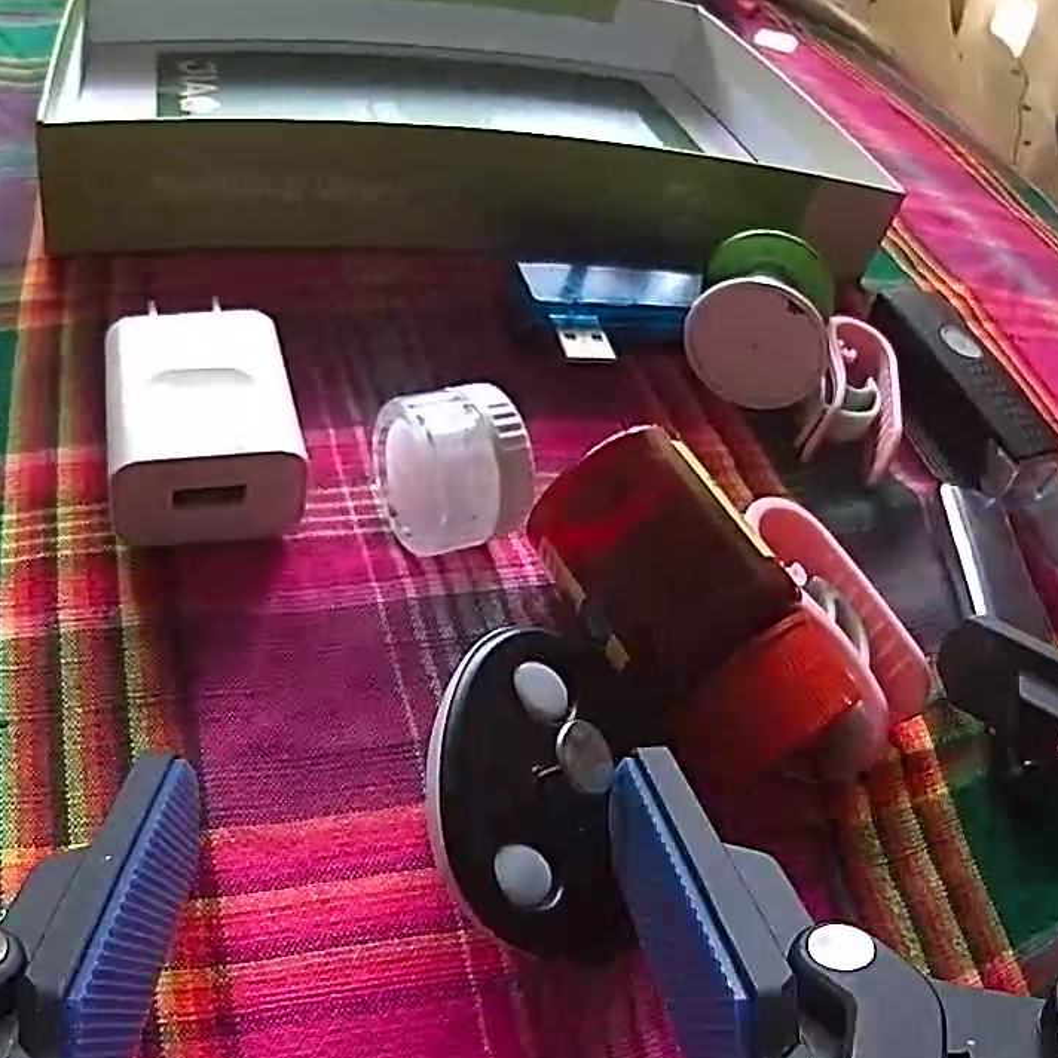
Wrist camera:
Prompt: What is the distance between the camera and the white wall charger in inches? Round it.
Response: 6

Prompt: Quick one: is the white wall charger under 0.6 inches wide?
Response: No.

Prompt: From where this photo was taken, how far away is the shallow green-rimmed cardboard box in inches? Round it.
Response: 8

Prompt: I'm wondering how far the white wall charger located at x=207, y=458 is from the shallow green-rimmed cardboard box located at x=546, y=143. (Unit: inches) Round it.
Response: 5

